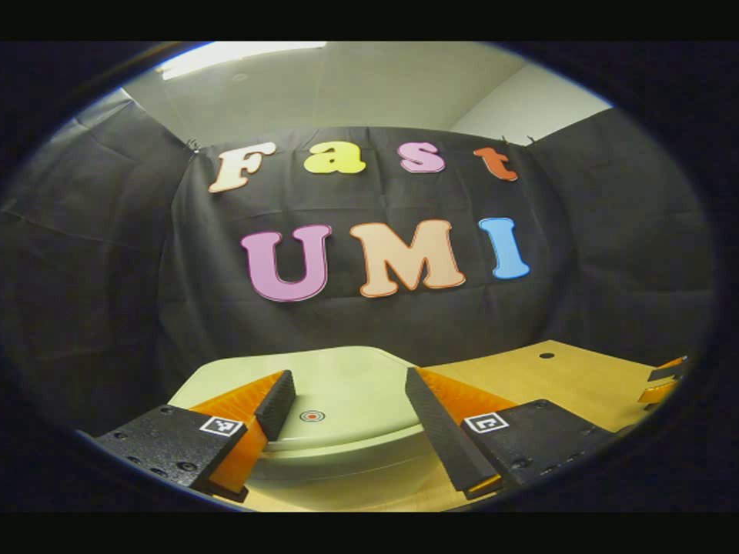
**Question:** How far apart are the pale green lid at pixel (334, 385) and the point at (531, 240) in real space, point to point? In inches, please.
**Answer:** approximately 38.8 inches

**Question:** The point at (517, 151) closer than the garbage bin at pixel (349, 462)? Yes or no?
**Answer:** no

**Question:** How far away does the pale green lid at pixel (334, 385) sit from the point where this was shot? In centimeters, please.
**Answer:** approximately 17.3 centimeters

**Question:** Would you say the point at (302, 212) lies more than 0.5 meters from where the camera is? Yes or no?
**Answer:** yes

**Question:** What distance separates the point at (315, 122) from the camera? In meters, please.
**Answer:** approximately 1.872 meters

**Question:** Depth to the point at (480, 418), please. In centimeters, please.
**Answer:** approximately 7.2 centimeters

